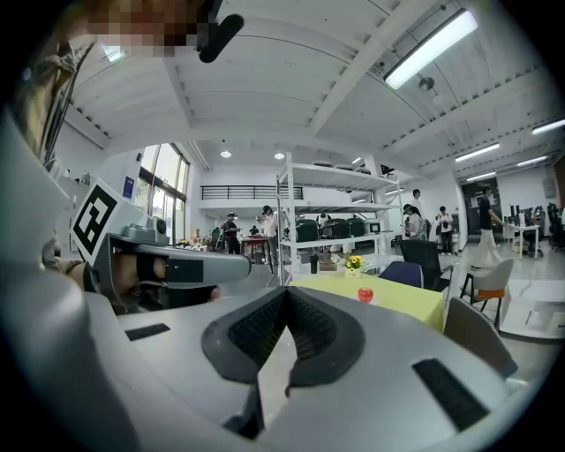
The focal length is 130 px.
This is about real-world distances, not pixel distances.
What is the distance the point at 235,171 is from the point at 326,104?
21.734 feet

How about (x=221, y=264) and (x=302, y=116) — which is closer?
(x=221, y=264)

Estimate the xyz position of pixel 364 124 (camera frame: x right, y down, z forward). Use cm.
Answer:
(137.1, -172.0, 187.6)

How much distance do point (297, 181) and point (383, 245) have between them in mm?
2059

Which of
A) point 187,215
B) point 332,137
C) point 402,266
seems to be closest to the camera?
point 402,266

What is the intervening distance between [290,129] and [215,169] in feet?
21.222

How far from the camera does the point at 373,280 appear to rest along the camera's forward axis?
0.831m

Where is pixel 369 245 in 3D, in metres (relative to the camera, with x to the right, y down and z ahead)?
(3.431, 1.030, 5.012)

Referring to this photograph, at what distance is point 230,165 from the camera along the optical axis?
694.5cm

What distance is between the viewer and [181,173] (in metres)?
5.087

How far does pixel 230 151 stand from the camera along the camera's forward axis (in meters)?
5.802

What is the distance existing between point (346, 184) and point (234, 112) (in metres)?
2.077

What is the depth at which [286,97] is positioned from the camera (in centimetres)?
142.1

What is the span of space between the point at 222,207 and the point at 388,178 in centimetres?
708.1

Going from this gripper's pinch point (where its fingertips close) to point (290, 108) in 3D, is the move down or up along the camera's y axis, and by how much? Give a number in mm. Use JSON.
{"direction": "up", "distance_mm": 1723}

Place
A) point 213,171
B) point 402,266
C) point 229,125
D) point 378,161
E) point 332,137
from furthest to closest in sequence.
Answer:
point 213,171
point 378,161
point 332,137
point 229,125
point 402,266

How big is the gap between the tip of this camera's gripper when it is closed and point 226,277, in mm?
49

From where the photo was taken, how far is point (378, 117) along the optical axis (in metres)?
1.639

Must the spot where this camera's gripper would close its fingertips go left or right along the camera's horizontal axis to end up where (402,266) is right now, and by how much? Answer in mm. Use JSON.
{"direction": "right", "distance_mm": 1013}

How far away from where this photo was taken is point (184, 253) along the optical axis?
0.301ft

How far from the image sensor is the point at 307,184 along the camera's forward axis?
80.23 inches

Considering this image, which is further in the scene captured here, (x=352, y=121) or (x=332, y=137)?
(x=332, y=137)

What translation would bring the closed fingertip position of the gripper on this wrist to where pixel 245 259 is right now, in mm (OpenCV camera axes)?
(-34, -15, 20)

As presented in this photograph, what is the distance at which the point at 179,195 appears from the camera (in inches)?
191.21

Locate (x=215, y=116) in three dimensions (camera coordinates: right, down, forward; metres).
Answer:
(-1.086, -1.601, 1.570)

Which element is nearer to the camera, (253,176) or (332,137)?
(332,137)

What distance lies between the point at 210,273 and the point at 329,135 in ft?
8.905
